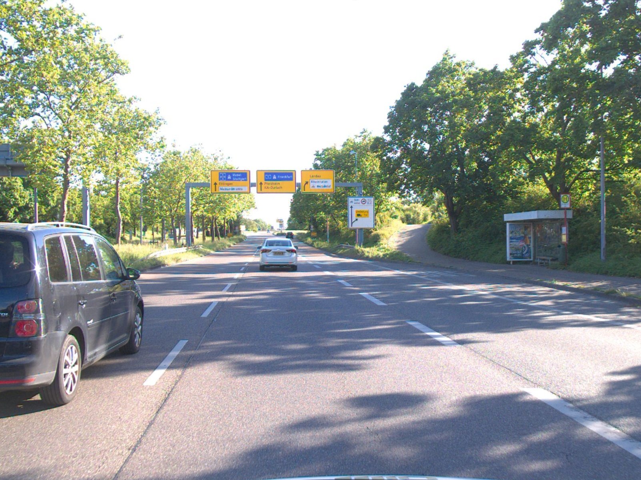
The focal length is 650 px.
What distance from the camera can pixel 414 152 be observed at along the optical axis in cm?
3833

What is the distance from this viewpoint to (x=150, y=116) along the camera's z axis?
40987 mm

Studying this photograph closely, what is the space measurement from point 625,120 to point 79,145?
1025 inches

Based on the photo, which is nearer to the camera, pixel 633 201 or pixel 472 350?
pixel 472 350

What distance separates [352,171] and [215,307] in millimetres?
50916

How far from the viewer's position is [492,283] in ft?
70.0

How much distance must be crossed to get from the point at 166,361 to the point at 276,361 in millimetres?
1312

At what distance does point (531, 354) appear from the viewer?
833 centimetres

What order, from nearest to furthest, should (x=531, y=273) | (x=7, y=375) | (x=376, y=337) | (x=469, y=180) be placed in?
(x=7, y=375), (x=376, y=337), (x=531, y=273), (x=469, y=180)

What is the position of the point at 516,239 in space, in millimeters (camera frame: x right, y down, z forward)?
(10081, -45, 32877)

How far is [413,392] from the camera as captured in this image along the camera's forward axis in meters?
6.33

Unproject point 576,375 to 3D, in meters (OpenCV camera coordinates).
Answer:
(2.83, 1.43, 7.05)

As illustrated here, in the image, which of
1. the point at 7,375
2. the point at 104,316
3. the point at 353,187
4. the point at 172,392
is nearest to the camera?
the point at 7,375

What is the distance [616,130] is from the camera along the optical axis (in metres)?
24.4

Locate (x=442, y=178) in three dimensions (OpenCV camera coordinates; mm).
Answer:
(7201, -3469, 37675)

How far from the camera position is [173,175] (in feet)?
204

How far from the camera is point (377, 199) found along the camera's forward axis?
65919 millimetres

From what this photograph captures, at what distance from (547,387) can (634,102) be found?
761 inches

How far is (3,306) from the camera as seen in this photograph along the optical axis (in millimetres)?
4945

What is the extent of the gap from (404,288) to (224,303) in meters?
6.82

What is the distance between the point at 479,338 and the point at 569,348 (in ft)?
4.47

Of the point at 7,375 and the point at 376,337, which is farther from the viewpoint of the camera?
the point at 376,337

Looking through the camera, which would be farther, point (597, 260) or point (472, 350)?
point (597, 260)
